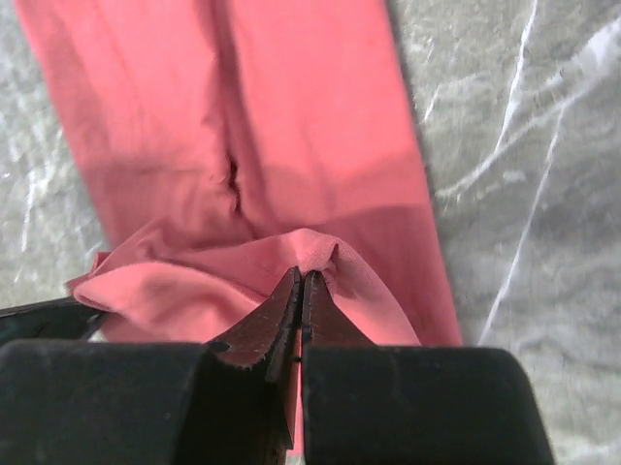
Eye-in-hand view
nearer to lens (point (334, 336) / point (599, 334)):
point (334, 336)
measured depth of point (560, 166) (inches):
6
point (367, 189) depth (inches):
7
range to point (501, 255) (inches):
7
